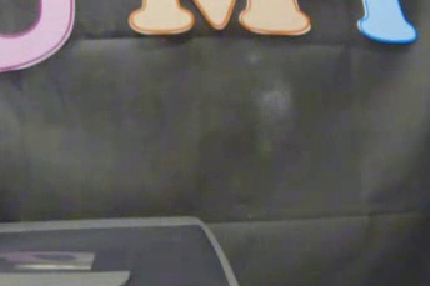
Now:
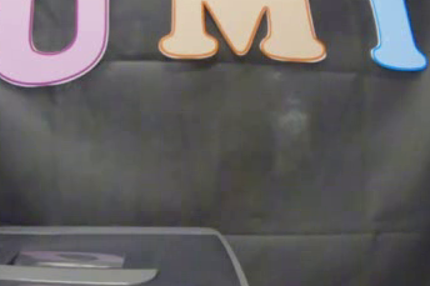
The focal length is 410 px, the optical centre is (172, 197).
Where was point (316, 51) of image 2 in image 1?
[300, 23]
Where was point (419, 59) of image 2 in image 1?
[408, 31]
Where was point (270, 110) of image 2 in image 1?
[253, 87]
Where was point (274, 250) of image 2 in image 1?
[262, 236]
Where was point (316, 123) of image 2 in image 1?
[302, 100]
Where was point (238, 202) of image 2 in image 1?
[221, 188]
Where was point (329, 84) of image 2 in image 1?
[314, 58]
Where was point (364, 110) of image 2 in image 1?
[352, 86]
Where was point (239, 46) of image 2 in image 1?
[216, 20]
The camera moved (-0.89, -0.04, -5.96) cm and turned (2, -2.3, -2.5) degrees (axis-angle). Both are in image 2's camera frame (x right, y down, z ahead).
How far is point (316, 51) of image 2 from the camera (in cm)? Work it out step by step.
Same point in image 1: (300, 23)
Lens distortion: too large to triangulate
Depth ≈ 72.3 cm
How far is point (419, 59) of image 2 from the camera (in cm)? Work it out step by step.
Same point in image 1: (408, 31)
Lens distortion: too large to triangulate
Depth ≈ 73.2 cm
